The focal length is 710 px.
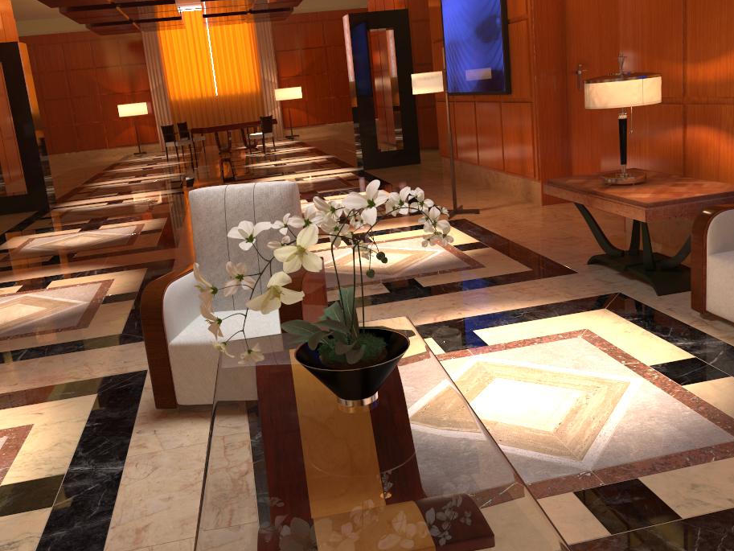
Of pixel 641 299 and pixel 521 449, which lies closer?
pixel 521 449

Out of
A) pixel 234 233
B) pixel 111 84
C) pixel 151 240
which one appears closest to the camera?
pixel 234 233

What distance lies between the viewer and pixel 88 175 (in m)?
15.9

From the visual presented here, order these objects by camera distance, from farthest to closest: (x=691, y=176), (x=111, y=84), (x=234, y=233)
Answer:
(x=111, y=84)
(x=691, y=176)
(x=234, y=233)

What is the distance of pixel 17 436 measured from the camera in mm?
3228

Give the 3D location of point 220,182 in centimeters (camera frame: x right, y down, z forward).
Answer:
(-248, -157, 1200)

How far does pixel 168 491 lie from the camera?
2.66 m

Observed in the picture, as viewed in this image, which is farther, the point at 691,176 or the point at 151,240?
the point at 151,240

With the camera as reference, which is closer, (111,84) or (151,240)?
(151,240)

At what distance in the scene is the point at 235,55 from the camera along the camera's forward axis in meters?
21.6

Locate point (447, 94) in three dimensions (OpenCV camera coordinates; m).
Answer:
(0.79, -1.78, 6.93)

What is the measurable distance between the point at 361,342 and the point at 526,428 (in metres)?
1.09

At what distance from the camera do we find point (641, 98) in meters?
4.20

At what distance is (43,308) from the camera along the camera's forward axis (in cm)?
529

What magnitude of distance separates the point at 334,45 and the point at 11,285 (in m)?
17.9

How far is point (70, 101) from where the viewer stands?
21.1 meters

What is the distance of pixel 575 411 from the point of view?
2.95 m

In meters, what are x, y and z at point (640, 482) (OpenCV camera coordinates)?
(0.91, 0.69, 2.43)

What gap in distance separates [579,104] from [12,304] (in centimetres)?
532

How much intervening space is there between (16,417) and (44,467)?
64 centimetres

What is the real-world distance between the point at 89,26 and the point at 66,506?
15.8m

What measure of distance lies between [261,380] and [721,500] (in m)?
1.50

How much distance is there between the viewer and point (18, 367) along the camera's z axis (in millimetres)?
4111
